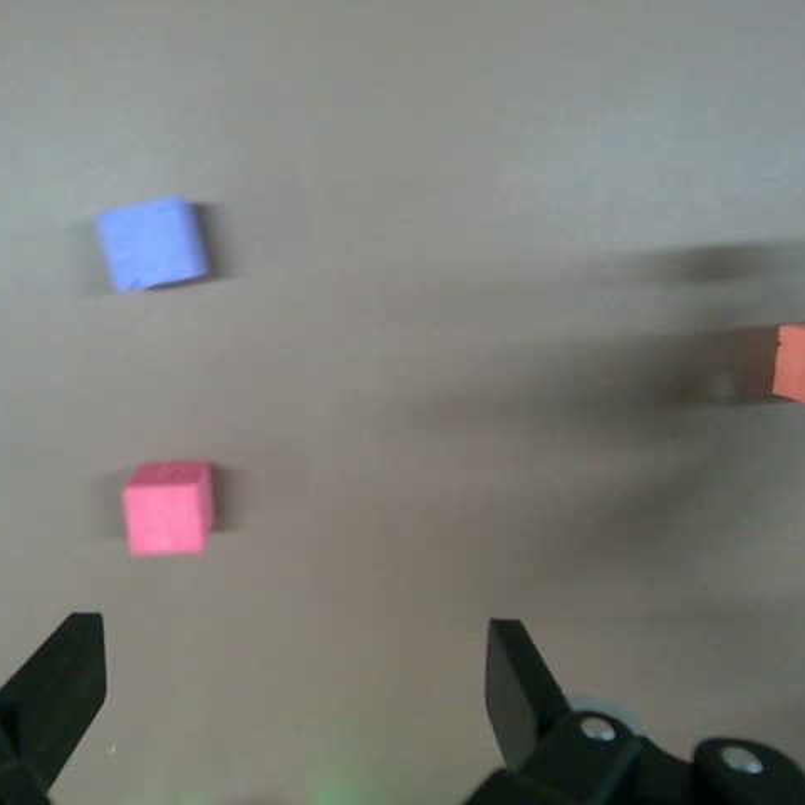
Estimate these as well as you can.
> If I flick the pinkish-red cube at (166, 493) sideways toward whichever left-or-right border of the image is farthest, does it go right or left?
Right.
> Would nudging the camera rightward bring the purple block at (151, 238) closer to the middle of the view?
No.
> In standard image coordinates, where y grows downward, which of the purple block at (151, 238) or the pinkish-red cube at (166, 493) has the larger y value?
The pinkish-red cube.
